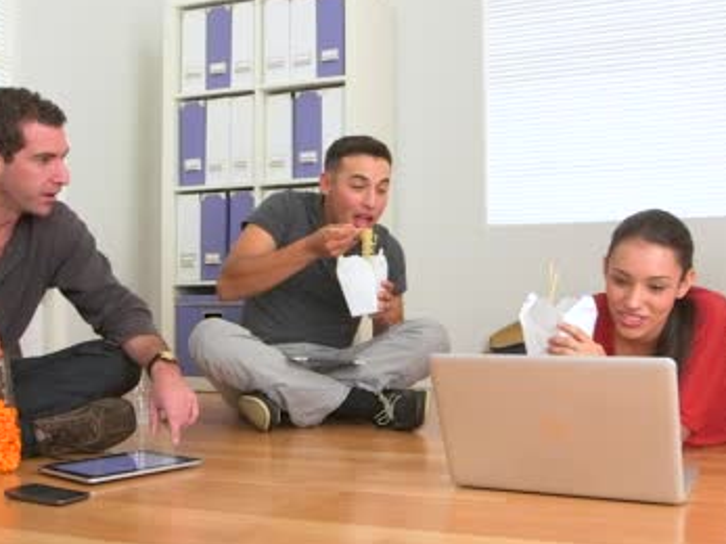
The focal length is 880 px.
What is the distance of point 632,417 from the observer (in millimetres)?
1255

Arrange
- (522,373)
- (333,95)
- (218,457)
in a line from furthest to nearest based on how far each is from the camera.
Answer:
(333,95)
(218,457)
(522,373)

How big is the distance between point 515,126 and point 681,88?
0.61m

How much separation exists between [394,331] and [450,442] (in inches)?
35.9

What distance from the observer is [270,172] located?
10.5 feet

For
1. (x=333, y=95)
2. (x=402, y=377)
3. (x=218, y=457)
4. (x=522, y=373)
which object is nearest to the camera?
(x=522, y=373)

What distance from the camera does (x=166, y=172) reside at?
332 centimetres

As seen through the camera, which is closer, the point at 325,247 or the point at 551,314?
the point at 551,314

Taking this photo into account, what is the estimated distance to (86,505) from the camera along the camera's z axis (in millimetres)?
1359

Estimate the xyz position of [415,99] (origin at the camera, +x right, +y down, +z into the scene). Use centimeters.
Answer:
(20, -68, 344)

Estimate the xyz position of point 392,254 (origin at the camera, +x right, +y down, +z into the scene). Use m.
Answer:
(0.08, -0.05, 2.47)

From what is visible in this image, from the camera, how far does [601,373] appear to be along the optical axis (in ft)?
4.06

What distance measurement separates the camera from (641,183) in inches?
126

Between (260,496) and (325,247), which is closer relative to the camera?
(260,496)

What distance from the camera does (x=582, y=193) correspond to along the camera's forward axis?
3272 mm

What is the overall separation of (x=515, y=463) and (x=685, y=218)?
200 cm

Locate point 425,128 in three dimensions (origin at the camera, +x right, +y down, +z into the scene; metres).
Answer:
(0.24, -0.56, 3.42)

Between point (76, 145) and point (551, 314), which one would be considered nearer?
point (551, 314)

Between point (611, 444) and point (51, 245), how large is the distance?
1.23 m

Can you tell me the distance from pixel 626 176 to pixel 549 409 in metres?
2.10

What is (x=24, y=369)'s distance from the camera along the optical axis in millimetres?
1859

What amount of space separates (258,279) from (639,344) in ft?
3.11

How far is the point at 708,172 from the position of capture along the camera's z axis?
3.12m
